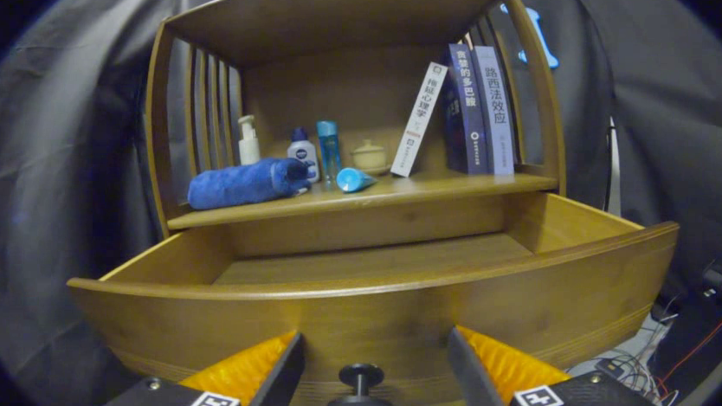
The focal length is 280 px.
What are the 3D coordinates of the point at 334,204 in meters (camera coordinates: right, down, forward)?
(-0.030, 0.002, 0.319)

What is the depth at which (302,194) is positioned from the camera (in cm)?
41.7

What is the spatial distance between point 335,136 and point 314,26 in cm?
27.9

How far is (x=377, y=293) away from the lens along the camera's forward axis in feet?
0.419

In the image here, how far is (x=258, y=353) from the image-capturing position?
10.8 cm

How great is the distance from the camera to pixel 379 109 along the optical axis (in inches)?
25.18

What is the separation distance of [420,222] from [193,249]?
1.146ft

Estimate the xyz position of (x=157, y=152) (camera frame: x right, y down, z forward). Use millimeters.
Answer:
(-280, -86, 313)

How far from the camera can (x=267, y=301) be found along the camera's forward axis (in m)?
0.131

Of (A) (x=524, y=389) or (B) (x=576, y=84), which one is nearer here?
(A) (x=524, y=389)

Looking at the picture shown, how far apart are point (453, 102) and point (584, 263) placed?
0.435 m

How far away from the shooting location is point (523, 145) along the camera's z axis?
402mm

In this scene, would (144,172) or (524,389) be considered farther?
(144,172)

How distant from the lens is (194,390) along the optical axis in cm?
6.3

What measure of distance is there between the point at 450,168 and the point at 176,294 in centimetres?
56.7

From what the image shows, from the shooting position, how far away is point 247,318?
0.133 metres

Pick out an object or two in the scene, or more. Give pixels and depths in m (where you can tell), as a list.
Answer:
- tall blue tube (328, 148): 0.570 m
- cabinet (352, 16): 0.435 m
- white book (419, 119): 0.476 m
- rolled blue towel (246, 183): 0.369 m
- dark round knob (361, 377)
- small cream lidded jar (370, 157): 0.546 m

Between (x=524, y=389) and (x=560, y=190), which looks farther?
(x=560, y=190)
